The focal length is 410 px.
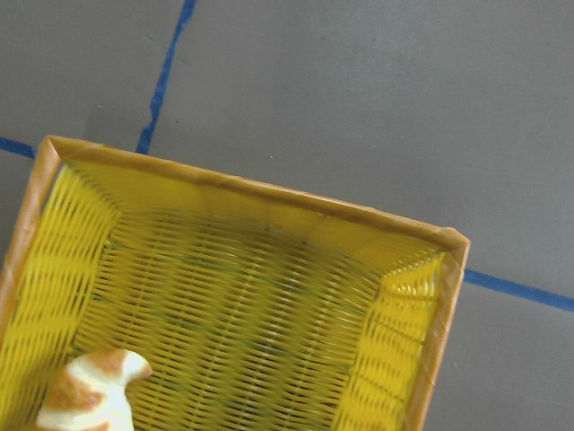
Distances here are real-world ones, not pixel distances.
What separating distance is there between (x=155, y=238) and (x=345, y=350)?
0.173 meters

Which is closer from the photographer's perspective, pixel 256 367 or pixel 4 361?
pixel 4 361

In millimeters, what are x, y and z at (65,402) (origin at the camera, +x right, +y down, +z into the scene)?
(-149, 126, 276)

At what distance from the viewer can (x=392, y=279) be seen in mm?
312

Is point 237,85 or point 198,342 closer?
point 198,342

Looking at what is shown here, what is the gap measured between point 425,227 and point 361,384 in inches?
5.17

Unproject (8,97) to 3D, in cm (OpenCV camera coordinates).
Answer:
(-23.4, -9.8, 34.6)

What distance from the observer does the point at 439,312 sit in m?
0.267

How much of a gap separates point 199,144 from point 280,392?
0.679 ft

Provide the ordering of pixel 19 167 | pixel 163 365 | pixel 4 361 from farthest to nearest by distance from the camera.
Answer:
1. pixel 19 167
2. pixel 163 365
3. pixel 4 361

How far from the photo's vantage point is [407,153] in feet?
1.104

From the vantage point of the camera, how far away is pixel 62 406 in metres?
0.275

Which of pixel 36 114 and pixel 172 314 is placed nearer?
pixel 172 314

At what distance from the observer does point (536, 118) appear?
0.336 meters

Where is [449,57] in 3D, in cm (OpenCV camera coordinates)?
(13.3, -12.9, 34.0)

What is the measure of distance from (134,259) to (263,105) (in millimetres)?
160

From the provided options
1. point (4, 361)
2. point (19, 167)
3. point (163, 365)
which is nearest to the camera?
point (4, 361)

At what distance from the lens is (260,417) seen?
0.318m

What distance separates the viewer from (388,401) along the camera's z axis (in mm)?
284

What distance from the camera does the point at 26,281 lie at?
274 millimetres

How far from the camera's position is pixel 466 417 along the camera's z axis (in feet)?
1.057

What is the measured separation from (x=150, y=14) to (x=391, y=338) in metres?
0.323

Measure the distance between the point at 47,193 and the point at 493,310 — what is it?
13.33 inches
